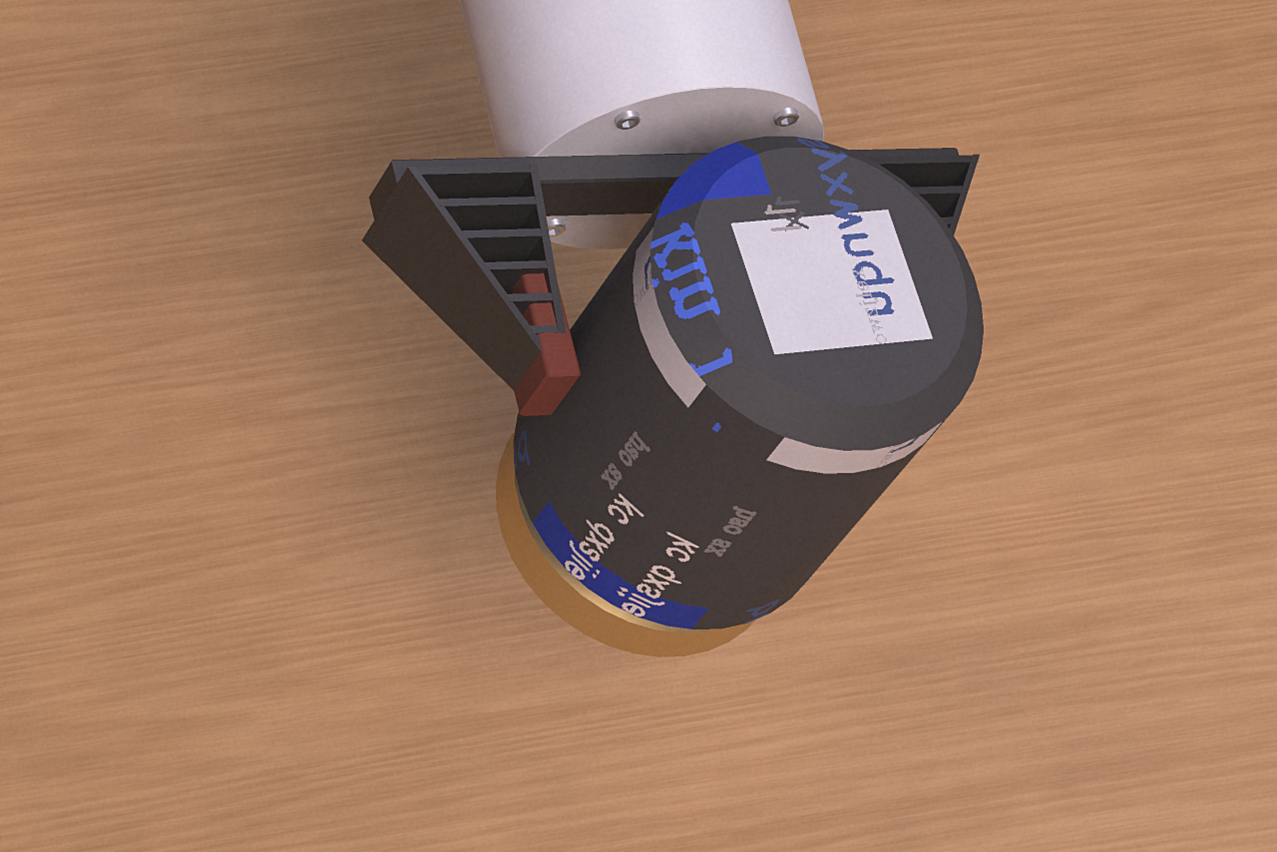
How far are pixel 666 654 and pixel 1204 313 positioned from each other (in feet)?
0.82

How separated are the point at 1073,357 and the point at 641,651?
231mm

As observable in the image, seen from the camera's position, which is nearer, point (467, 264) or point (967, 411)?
point (467, 264)

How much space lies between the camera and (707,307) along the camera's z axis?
3.172ft

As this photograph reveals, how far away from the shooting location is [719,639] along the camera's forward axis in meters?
1.05

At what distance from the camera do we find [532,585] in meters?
1.04

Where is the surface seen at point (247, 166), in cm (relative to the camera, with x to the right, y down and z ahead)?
(-9.4, -6.3, 127.8)

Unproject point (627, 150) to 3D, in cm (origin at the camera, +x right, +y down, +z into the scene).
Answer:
(-0.2, -5.4, 103.1)

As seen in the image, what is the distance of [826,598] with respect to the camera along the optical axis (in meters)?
1.21

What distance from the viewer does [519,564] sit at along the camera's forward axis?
104.4 centimetres

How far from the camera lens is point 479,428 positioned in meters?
1.24

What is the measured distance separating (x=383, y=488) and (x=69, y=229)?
0.11 metres

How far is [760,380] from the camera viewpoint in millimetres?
965

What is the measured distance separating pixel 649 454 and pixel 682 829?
0.21 metres

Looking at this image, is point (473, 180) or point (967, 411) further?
point (967, 411)

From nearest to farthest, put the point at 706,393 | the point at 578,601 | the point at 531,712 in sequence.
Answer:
the point at 706,393 < the point at 578,601 < the point at 531,712

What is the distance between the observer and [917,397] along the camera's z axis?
3.199 ft

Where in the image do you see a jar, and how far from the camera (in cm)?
(739, 395), 96.5 cm
